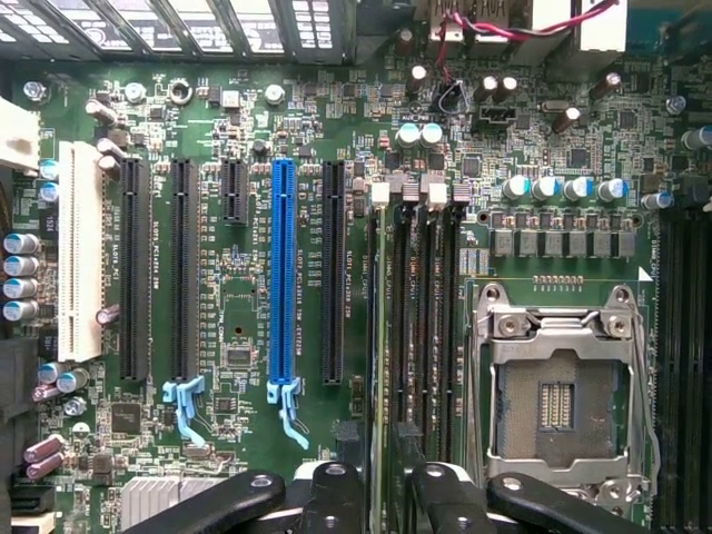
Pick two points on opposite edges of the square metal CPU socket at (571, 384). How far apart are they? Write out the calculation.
Actual size ~ 6.2 cm
Endpoints: (491, 386), (634, 383)
Size in pixels = sqrt((634 - 491)**2 + (386 - 383)**2) = 143 px
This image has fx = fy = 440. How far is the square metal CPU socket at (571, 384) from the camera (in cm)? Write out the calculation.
Distance from the camera = focal length * actual size / size in pixels = 440 * 6.2 / 143 = 19.1 cm
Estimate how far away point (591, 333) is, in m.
0.180
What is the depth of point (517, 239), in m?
0.182
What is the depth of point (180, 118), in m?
0.183
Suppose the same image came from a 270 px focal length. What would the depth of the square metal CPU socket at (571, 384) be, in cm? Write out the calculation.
Distance from the camera = focal length * actual size / size in pixels = 270 * 6.2 / 143 = 11.7 cm
